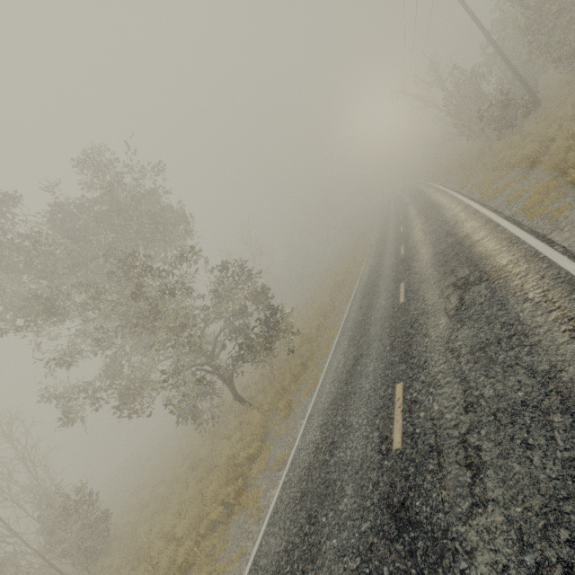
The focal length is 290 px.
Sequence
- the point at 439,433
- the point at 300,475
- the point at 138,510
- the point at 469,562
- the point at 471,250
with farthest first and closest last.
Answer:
the point at 138,510 > the point at 471,250 > the point at 300,475 > the point at 439,433 > the point at 469,562

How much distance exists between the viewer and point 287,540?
523 centimetres

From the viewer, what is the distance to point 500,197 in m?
11.1

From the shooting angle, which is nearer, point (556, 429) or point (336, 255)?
point (556, 429)

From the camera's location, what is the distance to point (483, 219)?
10125 mm

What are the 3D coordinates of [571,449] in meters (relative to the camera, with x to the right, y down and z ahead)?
(2.98, 1.70, 3.02)

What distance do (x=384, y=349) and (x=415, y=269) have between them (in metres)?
4.73

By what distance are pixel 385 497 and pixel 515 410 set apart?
2196 millimetres

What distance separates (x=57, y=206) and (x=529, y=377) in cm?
1735

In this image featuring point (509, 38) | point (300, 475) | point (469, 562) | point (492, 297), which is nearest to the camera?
point (469, 562)

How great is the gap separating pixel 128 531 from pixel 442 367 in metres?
17.9

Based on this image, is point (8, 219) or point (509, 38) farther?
point (509, 38)

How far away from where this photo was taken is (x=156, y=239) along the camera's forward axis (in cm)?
1394

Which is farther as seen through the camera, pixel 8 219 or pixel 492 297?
pixel 8 219

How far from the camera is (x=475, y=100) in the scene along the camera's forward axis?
75.9 ft

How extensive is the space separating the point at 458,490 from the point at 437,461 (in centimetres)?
54

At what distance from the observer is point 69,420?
39.8ft

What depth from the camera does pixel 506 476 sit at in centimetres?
327

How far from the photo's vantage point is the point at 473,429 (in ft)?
13.3

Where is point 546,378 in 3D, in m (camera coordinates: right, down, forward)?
(3.45, 1.21, 3.83)

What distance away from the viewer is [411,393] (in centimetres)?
562

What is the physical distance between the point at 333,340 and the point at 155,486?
533 inches

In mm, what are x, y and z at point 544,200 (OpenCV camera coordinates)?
(7256, -2453, 8133)
